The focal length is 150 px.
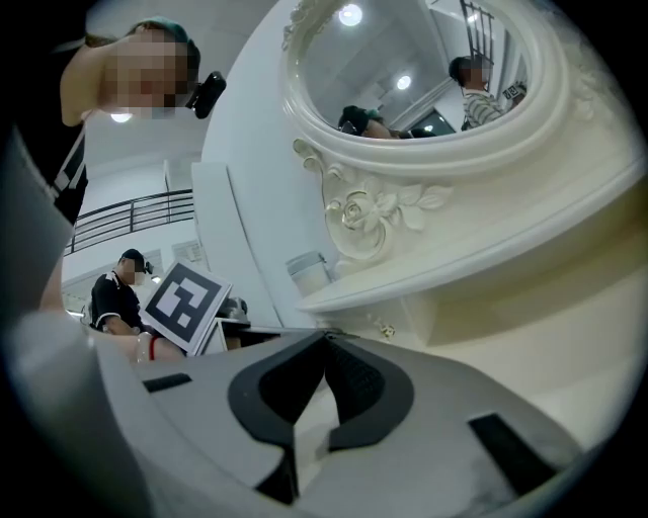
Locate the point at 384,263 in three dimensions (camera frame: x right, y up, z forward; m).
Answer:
(0.098, -0.014, 0.247)

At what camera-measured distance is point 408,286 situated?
0.102 m

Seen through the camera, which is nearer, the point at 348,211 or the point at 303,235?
the point at 348,211

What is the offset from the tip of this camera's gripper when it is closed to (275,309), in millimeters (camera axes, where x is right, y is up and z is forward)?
(-274, -250, 701)

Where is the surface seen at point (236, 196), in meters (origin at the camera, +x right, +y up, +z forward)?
(-0.578, 0.378, 0.869)

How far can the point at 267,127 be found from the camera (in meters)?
0.476

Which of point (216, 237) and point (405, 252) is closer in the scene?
point (405, 252)

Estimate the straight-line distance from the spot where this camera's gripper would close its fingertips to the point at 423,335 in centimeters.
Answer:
12.1

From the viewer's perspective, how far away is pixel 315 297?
0.747 ft

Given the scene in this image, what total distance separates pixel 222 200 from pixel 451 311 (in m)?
1.137

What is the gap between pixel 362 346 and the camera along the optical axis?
0.081m

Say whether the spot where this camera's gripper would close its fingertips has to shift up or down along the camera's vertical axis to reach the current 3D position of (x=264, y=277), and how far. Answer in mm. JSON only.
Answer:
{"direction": "down", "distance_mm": 72}

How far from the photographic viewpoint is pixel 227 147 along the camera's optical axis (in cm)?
86.2

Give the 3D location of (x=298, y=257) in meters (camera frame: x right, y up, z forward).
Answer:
(-0.062, -0.005, 0.337)

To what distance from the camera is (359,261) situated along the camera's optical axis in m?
0.280

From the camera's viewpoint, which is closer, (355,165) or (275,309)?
(355,165)

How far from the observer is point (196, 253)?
113.14 inches

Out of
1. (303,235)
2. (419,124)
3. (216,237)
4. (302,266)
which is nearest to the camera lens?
(419,124)

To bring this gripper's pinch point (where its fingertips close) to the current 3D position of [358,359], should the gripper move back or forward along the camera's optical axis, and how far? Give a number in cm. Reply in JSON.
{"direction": "back", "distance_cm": 4.0}

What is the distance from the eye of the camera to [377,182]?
0.223 metres

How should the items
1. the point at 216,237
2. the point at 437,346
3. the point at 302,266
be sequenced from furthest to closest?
the point at 216,237
the point at 302,266
the point at 437,346

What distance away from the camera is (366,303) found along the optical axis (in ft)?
0.422

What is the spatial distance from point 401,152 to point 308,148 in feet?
0.673

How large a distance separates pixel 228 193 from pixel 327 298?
1.055 metres

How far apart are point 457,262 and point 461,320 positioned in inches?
4.38

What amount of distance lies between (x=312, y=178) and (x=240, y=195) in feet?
2.141

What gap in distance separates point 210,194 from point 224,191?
0.096 m
